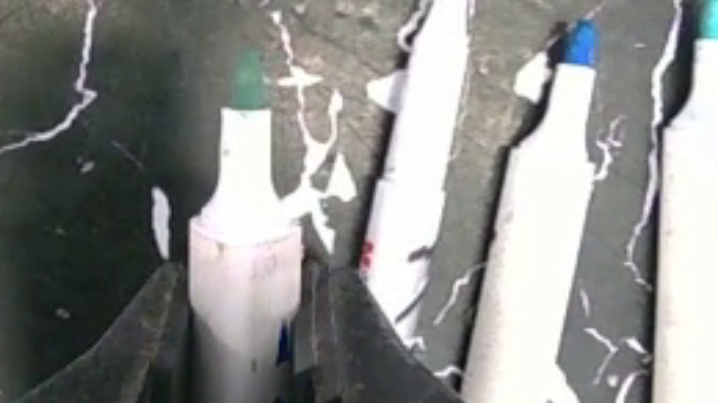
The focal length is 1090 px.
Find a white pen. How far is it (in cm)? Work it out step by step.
Position in the image: (548, 186)
Endpoints: (494, 221), (581, 237)
Size in pixels = sqrt((581 - 494)**2 + (237 - 221)**2) = 88 px
True size ~ 1.3 cm
Distance from the camera = focal length * true size / size in pixels = 1090 * 1.3 / 88 = 16.1 cm
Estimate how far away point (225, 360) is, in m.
0.13
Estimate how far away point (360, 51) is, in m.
0.16
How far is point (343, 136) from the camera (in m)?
0.16
